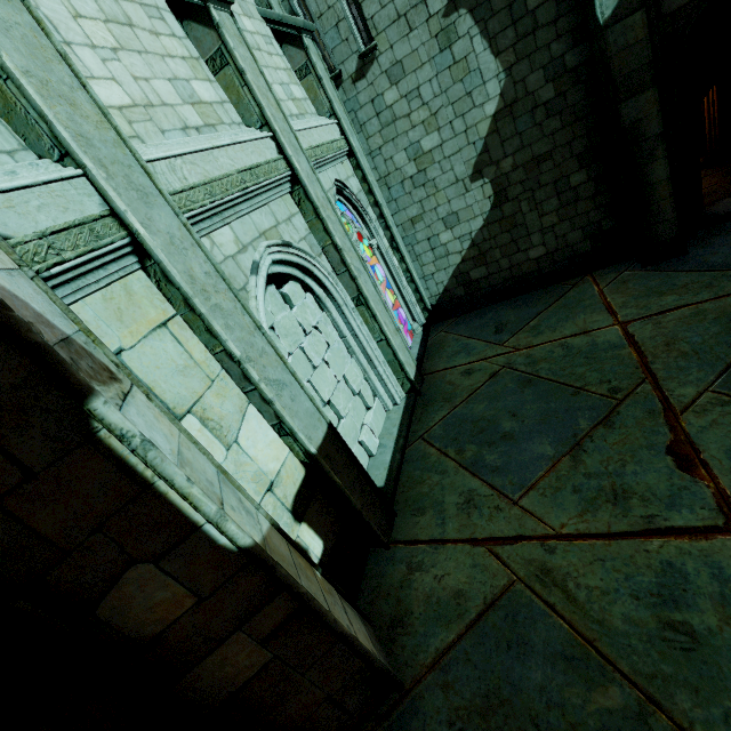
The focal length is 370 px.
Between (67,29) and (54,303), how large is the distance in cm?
320

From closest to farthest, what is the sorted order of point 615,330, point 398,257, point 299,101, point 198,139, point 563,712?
1. point 563,712
2. point 198,139
3. point 615,330
4. point 299,101
5. point 398,257

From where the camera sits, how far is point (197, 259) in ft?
11.8

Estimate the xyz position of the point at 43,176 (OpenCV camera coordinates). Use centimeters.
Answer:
(-237, -139, 269)

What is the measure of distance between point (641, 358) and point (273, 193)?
6227mm

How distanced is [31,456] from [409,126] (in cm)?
899

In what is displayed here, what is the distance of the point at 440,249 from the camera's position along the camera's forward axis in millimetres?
9414

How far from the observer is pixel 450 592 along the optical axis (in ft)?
14.2

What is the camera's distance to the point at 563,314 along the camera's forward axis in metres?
7.67

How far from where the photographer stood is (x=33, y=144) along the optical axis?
293cm

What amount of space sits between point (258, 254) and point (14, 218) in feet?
8.61

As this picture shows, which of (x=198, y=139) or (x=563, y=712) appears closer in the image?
(x=563, y=712)

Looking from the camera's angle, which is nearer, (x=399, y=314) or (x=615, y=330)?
(x=615, y=330)

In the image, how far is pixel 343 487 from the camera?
15.1 ft

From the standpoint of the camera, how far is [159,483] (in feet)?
7.68

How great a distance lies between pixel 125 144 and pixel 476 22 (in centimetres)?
736

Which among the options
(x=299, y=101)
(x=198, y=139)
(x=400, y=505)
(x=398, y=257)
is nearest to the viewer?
(x=198, y=139)

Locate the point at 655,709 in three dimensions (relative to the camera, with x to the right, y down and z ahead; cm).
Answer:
(228, 271, 288)

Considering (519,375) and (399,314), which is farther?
(399,314)

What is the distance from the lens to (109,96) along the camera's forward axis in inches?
147

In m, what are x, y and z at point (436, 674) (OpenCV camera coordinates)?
(0.73, 3.17, 3.75)

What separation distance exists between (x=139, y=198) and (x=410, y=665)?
5.35 meters

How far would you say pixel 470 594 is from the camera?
13.8 ft
